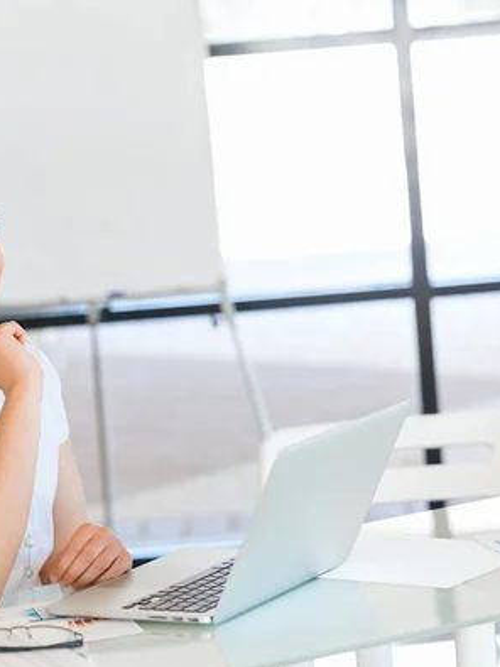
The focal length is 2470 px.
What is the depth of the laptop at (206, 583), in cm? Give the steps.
Opposite edges: (87, 617), (408, 401)
Real span ≈ 42.7 cm
Span in pixels = sqrt((408 - 87)^2 + (617 - 401)^2) = 387 px
Depth = focal length * real span / span in pixels = 2470 * 42.7 / 387 = 272.5 cm
